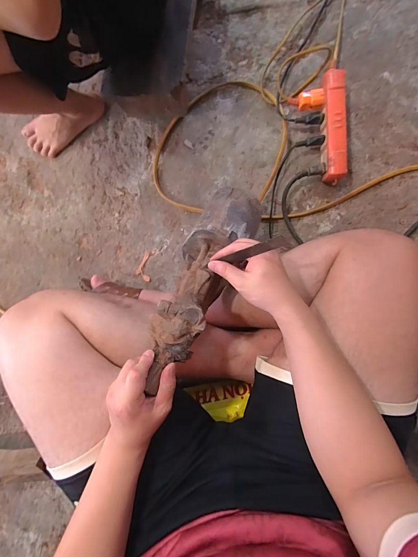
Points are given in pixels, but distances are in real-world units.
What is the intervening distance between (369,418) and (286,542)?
0.16 meters

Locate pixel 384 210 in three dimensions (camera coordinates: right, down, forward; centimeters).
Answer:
(34.1, -13.4, 55.2)

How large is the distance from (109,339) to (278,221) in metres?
0.39

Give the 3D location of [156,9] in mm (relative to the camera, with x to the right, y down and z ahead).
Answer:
(-84, -435, 448)

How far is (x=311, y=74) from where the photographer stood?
54.3cm

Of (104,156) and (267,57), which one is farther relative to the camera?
(104,156)

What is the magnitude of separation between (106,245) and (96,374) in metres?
0.33

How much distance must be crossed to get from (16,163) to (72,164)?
0.491ft

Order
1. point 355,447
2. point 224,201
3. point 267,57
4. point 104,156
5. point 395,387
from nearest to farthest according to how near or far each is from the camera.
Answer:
point 355,447 < point 395,387 < point 224,201 < point 267,57 < point 104,156

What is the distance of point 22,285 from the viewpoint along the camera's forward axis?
0.69 metres

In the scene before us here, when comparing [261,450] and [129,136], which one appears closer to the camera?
[261,450]

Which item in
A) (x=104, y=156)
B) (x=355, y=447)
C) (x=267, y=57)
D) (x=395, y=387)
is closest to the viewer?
(x=355, y=447)

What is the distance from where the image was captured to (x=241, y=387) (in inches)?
23.06

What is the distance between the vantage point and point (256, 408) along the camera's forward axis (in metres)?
0.45

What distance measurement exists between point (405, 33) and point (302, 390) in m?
0.65

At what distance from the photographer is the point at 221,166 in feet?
1.97

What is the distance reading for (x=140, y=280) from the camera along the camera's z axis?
648 millimetres

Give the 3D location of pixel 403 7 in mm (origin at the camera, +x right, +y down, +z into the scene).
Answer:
(356, -496, 504)

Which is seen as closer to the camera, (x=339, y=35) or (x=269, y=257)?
(x=269, y=257)

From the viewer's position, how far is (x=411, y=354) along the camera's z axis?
1.275ft

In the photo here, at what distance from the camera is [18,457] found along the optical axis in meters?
0.64

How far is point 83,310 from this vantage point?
45.3 cm

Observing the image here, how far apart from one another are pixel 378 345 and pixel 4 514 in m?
0.89
